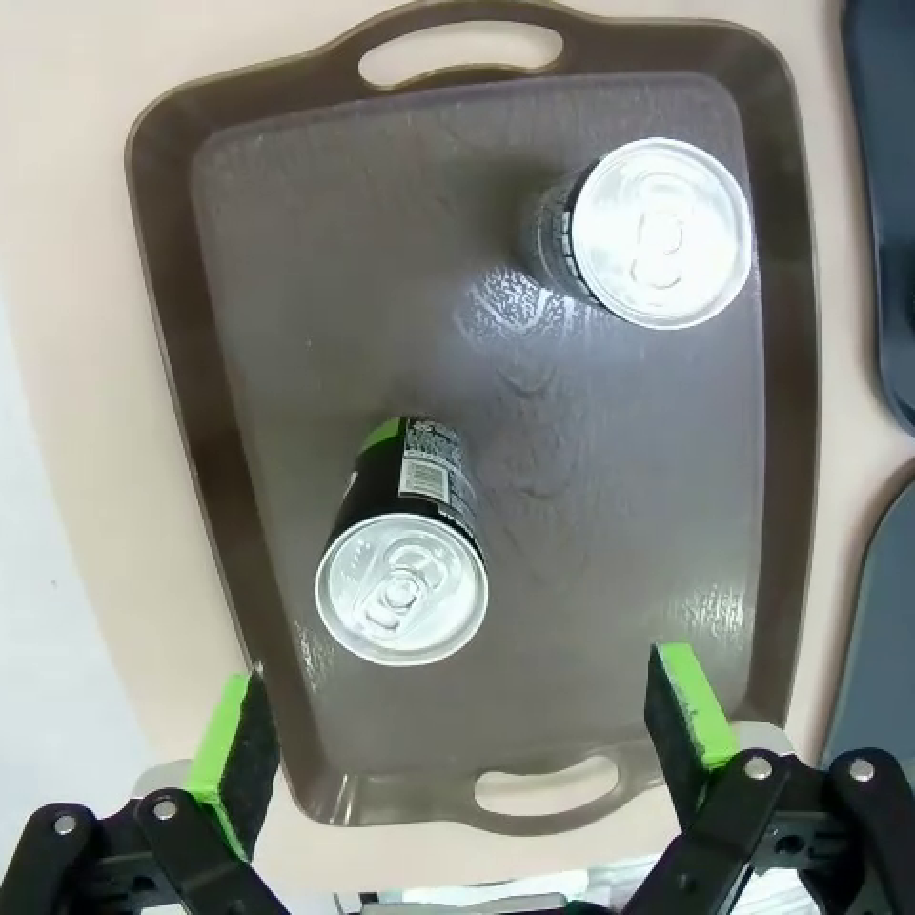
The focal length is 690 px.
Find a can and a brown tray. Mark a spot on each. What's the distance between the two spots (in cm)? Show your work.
Can: at (401, 582), depth ≈ 20.5 cm
Brown tray: at (643, 458), depth ≈ 31.3 cm
Offset in the image plane ≈ 11.9 cm
Depth offset = 31.3 − 20.5 = 10.8 cm
Distance = √(offset in the image plane² + depth offset²) = √(11.9² + 10.8²) = 16.1 cm
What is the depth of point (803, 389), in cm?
28.3
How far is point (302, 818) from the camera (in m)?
0.41
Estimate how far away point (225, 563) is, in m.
0.31
